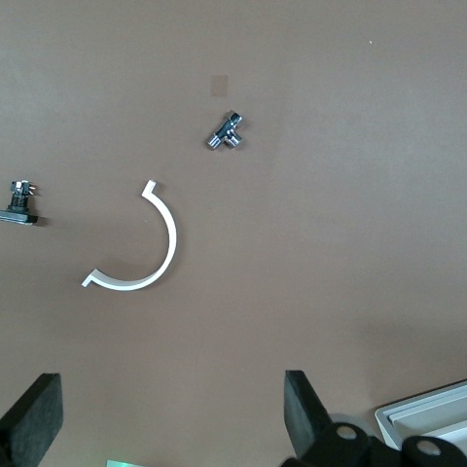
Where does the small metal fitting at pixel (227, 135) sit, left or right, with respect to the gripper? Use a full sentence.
The side of the gripper that the small metal fitting at pixel (227, 135) is on is the right.

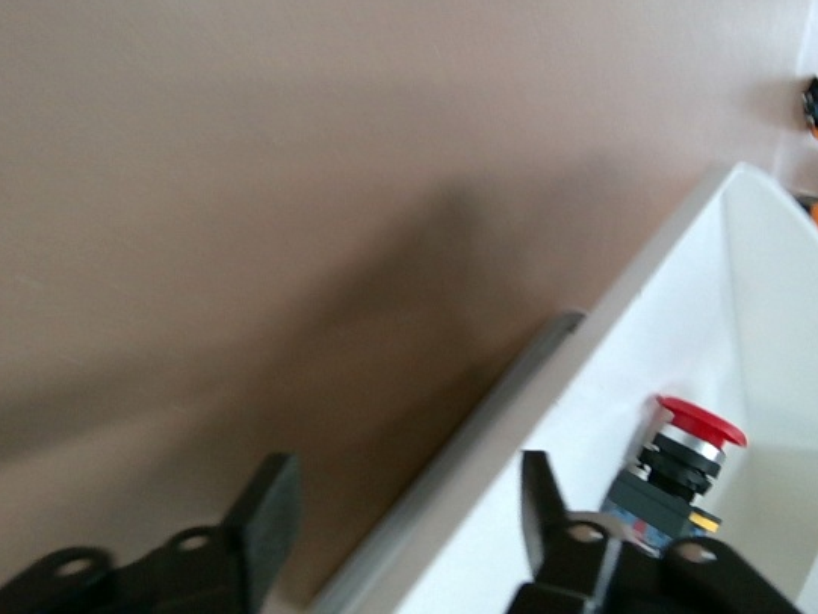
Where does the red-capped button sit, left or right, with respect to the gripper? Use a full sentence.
The side of the gripper that the red-capped button is on is the right.

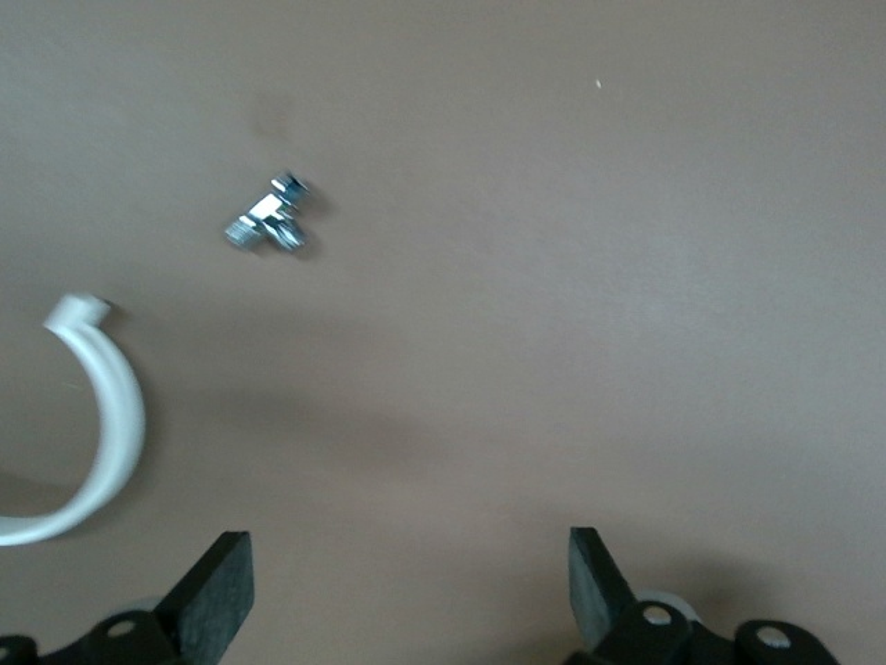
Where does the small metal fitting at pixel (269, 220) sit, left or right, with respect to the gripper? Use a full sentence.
The side of the gripper that the small metal fitting at pixel (269, 220) is on is the left.

